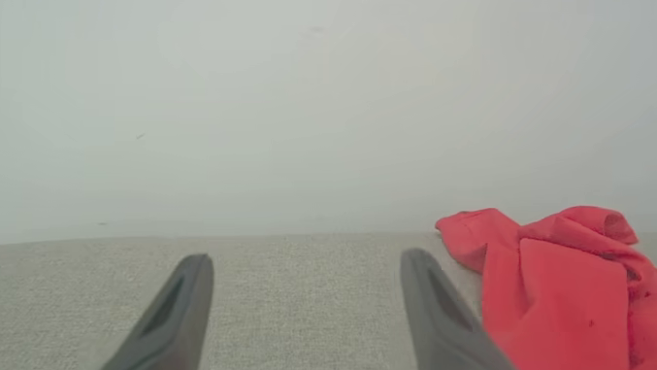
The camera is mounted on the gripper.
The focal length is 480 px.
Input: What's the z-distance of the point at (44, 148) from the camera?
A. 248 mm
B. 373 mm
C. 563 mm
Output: C
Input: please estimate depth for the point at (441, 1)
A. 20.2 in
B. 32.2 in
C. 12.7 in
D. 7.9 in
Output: A
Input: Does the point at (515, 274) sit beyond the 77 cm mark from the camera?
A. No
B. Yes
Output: A
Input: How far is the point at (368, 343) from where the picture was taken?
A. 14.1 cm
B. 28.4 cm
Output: B
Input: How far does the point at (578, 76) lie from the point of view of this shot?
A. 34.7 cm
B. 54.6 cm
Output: B
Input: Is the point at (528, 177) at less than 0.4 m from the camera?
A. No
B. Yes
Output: A
